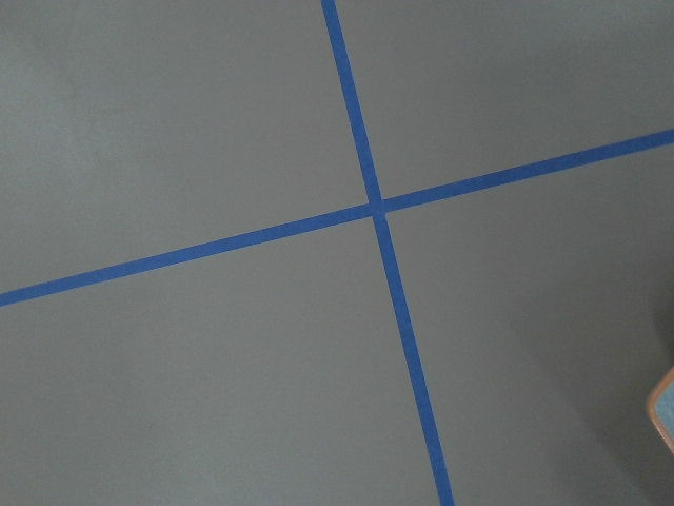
the surface at (x=112, y=308) depth (from camera)	37.9 cm
depth to the surface at (x=347, y=205)	36.4 cm
distance camera to the surface at (x=84, y=101)	38.5 cm
